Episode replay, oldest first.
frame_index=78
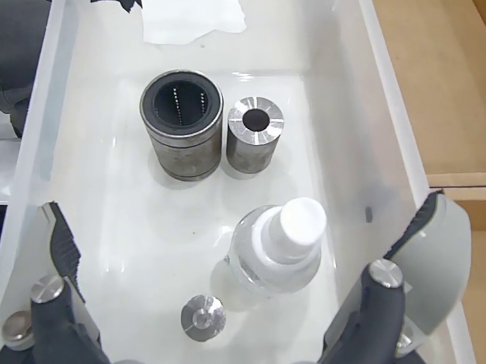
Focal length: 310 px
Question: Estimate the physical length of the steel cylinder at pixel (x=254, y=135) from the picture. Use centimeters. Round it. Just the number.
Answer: 6

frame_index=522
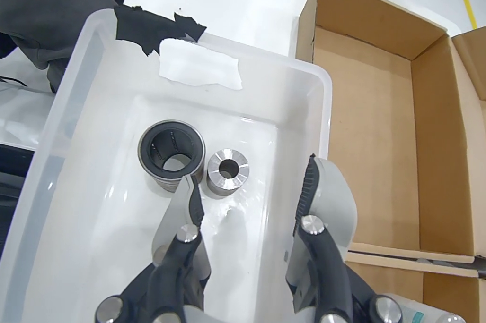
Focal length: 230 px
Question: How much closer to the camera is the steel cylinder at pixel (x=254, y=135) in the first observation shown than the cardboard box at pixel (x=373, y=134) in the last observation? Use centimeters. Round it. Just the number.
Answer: 11

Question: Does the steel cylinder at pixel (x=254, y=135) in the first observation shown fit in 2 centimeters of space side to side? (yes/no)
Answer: no

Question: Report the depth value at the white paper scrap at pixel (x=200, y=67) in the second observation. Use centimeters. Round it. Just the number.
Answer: 21

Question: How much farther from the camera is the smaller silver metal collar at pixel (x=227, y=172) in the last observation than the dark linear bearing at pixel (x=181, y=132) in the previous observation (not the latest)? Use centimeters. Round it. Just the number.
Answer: 4

